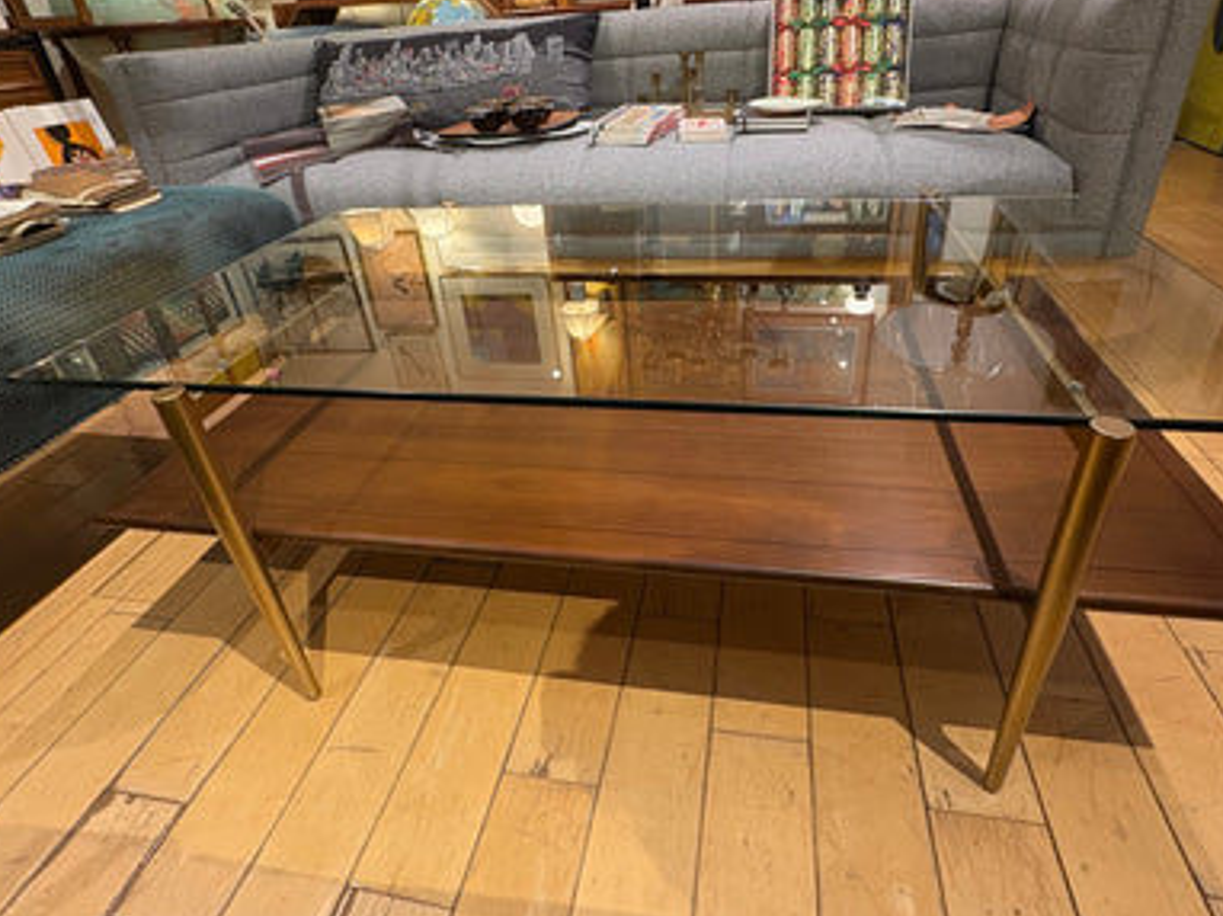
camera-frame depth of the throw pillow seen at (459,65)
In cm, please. 148.6 cm
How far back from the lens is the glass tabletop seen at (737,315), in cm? 77.1 cm
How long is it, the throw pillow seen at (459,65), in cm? 48.7 cm
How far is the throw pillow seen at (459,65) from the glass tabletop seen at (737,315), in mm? 961 mm
